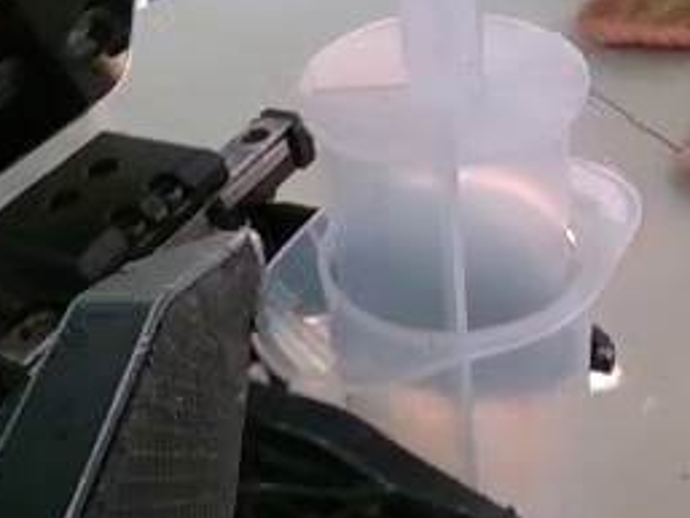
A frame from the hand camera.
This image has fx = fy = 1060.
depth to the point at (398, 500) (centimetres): 15.5
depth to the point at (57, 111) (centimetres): 17.7
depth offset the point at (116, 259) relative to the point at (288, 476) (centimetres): 2.5
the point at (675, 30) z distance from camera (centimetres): 51.6
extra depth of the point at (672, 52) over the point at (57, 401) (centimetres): 45.0
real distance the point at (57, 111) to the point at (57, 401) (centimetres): 11.4
